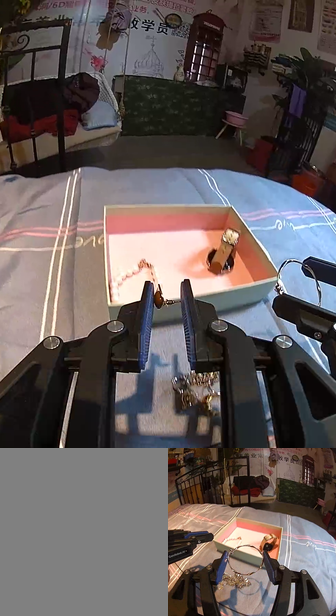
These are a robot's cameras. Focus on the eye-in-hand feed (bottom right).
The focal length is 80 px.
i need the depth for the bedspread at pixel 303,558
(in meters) 0.225 m
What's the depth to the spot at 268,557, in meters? 0.097 m
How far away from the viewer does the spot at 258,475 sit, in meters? 1.575 m
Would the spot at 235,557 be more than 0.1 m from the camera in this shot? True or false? true
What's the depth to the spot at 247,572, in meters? 0.198 m
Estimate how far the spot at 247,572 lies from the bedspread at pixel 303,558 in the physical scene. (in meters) 0.195 m
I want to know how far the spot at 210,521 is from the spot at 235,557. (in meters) 0.303 m
